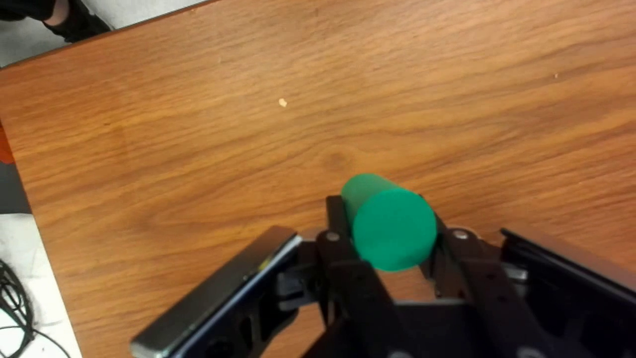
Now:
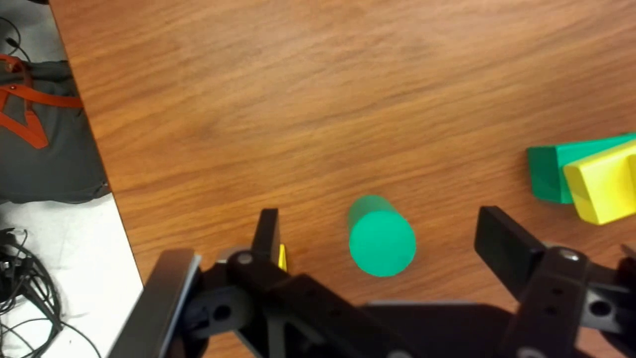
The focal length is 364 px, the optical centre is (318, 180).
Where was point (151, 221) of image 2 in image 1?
[91, 303]
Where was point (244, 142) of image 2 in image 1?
[177, 236]
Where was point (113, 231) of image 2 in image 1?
hidden
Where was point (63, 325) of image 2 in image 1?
[36, 333]
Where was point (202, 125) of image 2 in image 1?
[139, 218]
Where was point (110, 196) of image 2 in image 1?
hidden
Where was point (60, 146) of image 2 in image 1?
hidden
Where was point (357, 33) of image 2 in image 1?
[281, 143]
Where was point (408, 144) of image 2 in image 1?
hidden
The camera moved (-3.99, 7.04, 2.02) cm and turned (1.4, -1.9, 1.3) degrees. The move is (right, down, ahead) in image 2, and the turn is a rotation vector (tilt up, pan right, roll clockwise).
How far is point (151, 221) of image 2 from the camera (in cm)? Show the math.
Same point in image 1: (91, 303)
Lens distortion: small
With the camera's turn undone = (91, 303) rotated by (-1.4, 1.9, -1.3) degrees = (108, 315)
Shift in y = 315 − 221 = 94 px
Pixels from centre = 315 − 180 = 135 px
Depth = (focal length × move down − pixels from centre × move ahead) ÷ shift = (364 × 7.04 − 135 × 2.02) ÷ 94 = (2562.56 − 272.7) ÷ 94 = 2289.86 ÷ 94 = 24.4 cm
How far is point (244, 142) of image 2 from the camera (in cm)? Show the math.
Same point in image 1: (177, 236)
Lens distortion: small
With the camera's turn undone = (177, 236) rotated by (-1.4, 1.9, -1.3) degrees = (192, 247)
Shift in y = 247 − 142 = 105 px
Pixels from centre = 247 − 180 = 67 px
Depth = (focal length × move down − pixels from centre × move ahead) ÷ shift = (364 × 7.04 − 67 × 2.02) ÷ 105 = (2562.56 − 135.34) ÷ 105 = 2427.22 ÷ 105 = 23.1 cm
